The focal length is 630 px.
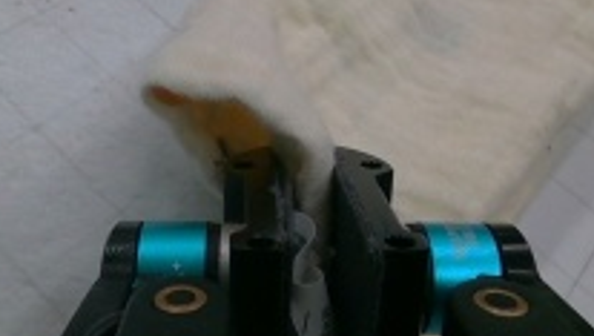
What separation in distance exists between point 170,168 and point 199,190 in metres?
0.012

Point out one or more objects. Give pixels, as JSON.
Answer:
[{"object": "towel", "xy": [437, 44]}]

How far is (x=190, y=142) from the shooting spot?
3.95 inches

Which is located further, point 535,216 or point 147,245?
point 535,216

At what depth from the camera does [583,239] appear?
5.56 inches

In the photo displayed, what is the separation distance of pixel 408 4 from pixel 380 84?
0.023 m

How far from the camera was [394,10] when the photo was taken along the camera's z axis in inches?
5.75

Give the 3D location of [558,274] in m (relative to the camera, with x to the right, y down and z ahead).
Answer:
(0.054, 0.022, 0.134)

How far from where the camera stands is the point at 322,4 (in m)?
0.138

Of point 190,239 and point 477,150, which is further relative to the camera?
point 477,150

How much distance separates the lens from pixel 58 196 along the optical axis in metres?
0.110

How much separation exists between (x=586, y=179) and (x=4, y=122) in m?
0.129

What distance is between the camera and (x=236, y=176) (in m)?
0.092

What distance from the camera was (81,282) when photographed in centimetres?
10.3

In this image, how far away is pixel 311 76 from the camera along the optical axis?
0.120 metres

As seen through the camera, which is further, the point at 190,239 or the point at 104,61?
the point at 104,61

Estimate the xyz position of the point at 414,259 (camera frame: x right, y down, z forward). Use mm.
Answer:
(14, 11, 78)
